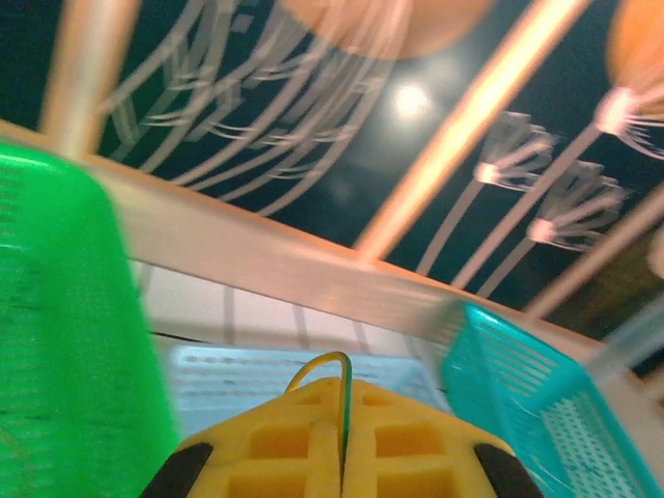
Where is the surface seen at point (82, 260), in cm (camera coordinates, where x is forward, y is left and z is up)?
(34.9, 21.2, -0.8)

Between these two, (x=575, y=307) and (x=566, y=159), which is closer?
(x=566, y=159)

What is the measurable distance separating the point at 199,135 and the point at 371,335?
0.367m

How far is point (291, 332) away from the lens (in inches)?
20.44

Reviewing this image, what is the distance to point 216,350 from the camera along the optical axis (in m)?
0.334

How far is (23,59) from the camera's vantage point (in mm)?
334

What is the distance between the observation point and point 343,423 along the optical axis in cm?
7.1

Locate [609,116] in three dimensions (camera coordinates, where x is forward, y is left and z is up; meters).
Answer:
(0.474, -0.326, 0.157)

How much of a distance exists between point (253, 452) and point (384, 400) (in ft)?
0.086

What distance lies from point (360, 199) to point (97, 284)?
28.5 centimetres

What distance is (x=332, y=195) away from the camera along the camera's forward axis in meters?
0.471

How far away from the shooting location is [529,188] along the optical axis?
20.46 inches

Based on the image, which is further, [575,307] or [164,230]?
[575,307]

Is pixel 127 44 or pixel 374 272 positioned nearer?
pixel 127 44

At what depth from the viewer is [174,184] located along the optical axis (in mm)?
425

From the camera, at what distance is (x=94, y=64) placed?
345 mm

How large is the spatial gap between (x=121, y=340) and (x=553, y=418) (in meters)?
0.643

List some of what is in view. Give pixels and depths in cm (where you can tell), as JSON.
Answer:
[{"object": "perforated green basket", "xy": [62, 312], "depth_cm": 34.0}, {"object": "yellow-green wire", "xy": [316, 363]}]
